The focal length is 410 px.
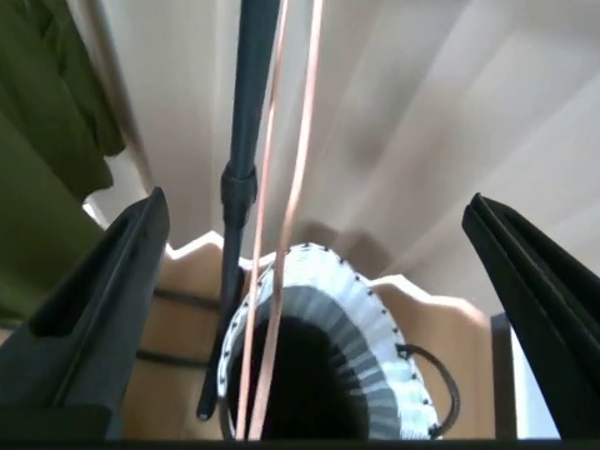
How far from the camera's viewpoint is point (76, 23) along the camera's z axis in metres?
0.544

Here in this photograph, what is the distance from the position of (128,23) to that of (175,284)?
2.230ft

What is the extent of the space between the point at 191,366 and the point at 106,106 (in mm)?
648

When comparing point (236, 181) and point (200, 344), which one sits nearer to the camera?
point (236, 181)

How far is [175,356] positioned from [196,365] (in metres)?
0.057

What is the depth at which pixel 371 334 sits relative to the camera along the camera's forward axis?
78.0cm

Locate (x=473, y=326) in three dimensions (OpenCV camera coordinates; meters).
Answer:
(0.512, 0.302, 1.216)

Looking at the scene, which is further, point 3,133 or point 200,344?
point 200,344

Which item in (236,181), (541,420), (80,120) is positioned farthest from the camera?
(541,420)

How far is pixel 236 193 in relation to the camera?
0.350 meters

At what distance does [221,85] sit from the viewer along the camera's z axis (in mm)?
634

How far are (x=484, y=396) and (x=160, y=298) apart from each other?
3.054 feet

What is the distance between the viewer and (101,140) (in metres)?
0.682

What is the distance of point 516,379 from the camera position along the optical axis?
1.088 m

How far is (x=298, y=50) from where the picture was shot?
1.870 ft

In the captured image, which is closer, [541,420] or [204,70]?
[204,70]

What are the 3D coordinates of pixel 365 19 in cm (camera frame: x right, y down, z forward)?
(8.2, -26.1, 51.4)

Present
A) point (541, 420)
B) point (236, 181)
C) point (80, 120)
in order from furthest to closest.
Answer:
point (541, 420), point (80, 120), point (236, 181)

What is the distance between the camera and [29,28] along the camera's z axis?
458 mm

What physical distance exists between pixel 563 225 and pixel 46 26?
0.889 metres

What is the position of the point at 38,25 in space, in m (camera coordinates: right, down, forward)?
(-0.317, -0.241, 0.476)

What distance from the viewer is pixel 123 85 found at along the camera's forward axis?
67.0 centimetres

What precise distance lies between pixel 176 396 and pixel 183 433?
0.084 m
